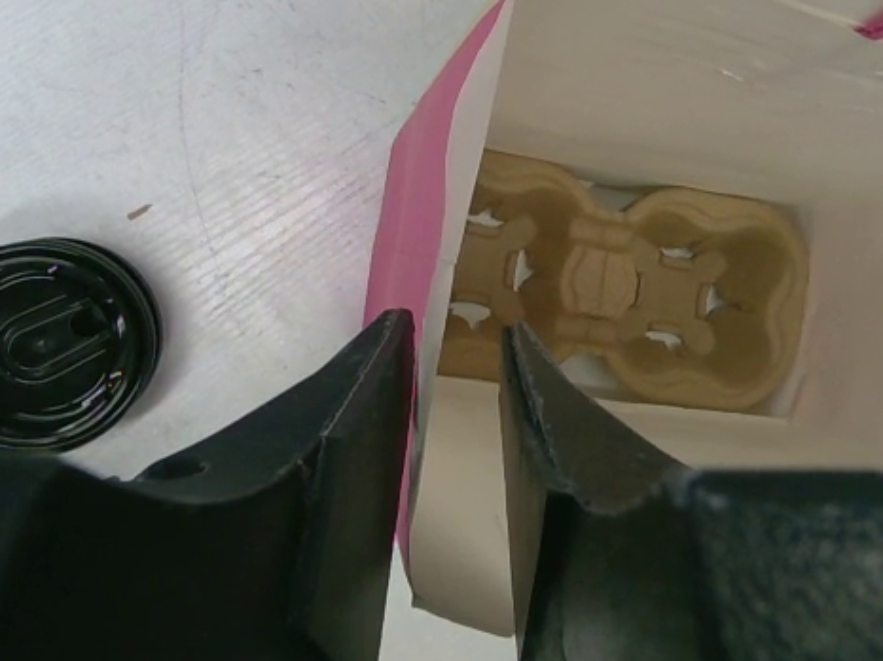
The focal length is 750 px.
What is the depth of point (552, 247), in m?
0.371
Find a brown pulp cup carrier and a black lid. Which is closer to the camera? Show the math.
Brown pulp cup carrier: at (679, 286), depth ≈ 39.6 cm
Black lid: at (35, 341), depth ≈ 31.8 cm
Depths: 31.8 < 39.6
Closer to the camera: black lid
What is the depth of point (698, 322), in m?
0.392
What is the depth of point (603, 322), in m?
0.364
